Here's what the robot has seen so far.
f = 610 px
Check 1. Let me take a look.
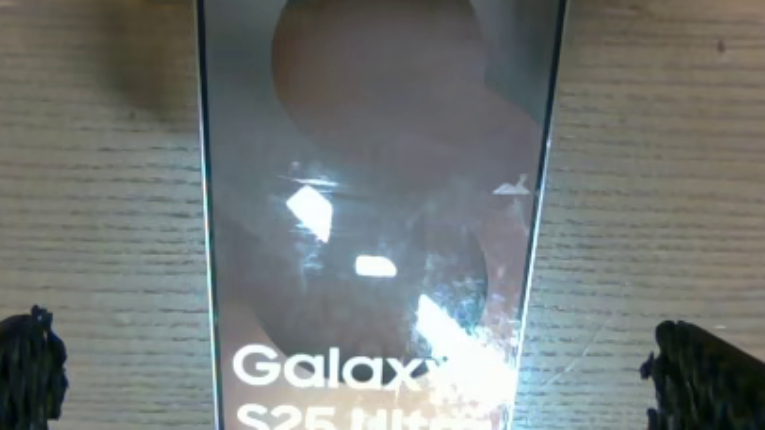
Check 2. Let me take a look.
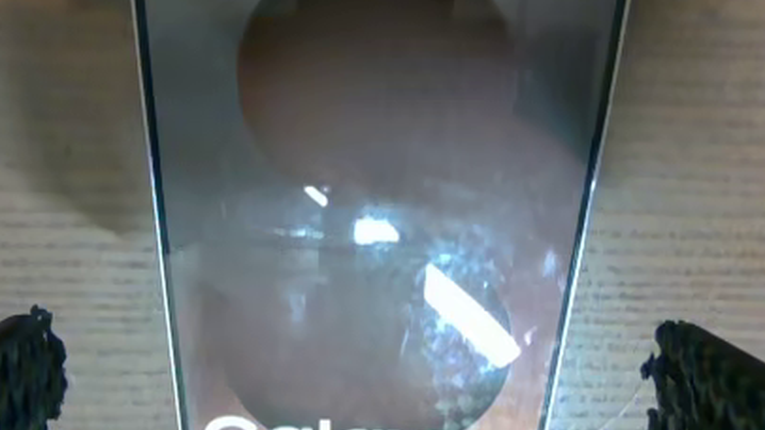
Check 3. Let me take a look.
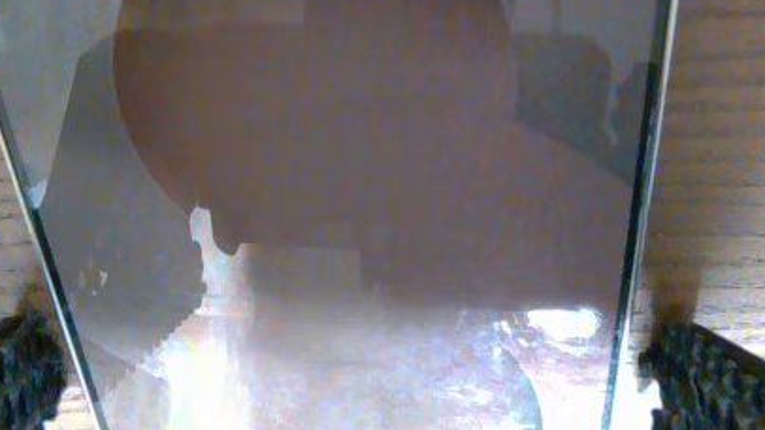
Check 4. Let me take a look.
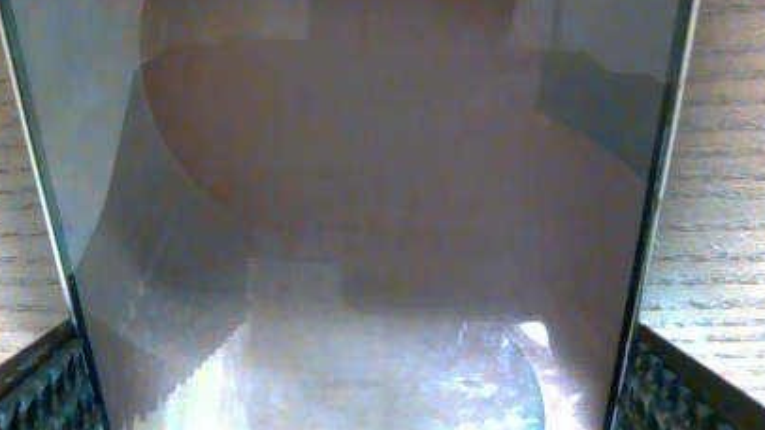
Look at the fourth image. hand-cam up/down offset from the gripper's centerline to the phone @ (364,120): Up: 43 mm
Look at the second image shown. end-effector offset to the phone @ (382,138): Right: 3 mm; up: 27 mm; forward: 22 mm
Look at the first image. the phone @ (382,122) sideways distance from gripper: Right: 4 mm
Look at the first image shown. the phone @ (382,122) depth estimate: 134 mm
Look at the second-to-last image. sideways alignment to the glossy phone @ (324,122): Left: 4 mm
